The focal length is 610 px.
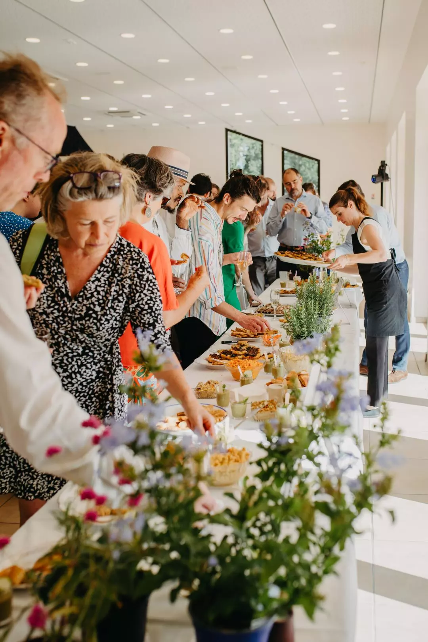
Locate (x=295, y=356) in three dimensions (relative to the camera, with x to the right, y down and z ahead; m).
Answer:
(0.32, 0.14, 2.45)

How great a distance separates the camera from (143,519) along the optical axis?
2.51 ft

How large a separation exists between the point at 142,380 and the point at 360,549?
1.30 metres

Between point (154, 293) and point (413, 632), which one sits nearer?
point (154, 293)

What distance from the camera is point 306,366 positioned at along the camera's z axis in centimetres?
246

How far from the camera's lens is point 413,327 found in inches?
301

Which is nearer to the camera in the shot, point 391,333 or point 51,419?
point 51,419

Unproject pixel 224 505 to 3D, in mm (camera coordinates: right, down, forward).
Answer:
(24, 417, 1388)

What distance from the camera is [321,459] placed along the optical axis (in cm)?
167

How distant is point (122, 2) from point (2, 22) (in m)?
1.51

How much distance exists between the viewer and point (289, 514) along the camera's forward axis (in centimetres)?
85

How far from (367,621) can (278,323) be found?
6.17 feet

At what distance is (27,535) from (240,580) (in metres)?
0.68

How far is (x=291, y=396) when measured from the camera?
204 centimetres

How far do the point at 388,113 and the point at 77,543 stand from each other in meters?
13.7

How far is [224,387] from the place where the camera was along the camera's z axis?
6.98 ft

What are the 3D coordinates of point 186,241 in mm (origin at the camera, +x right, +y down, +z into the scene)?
(-181, -513, 3969)

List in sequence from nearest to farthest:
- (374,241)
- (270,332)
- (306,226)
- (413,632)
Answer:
(413,632) < (270,332) < (374,241) < (306,226)

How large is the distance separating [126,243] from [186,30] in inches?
221

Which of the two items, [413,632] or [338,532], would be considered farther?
[413,632]

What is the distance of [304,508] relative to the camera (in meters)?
0.77

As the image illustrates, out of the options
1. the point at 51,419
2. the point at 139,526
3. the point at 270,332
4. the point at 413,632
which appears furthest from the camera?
the point at 270,332

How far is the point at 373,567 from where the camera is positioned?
8.32 ft
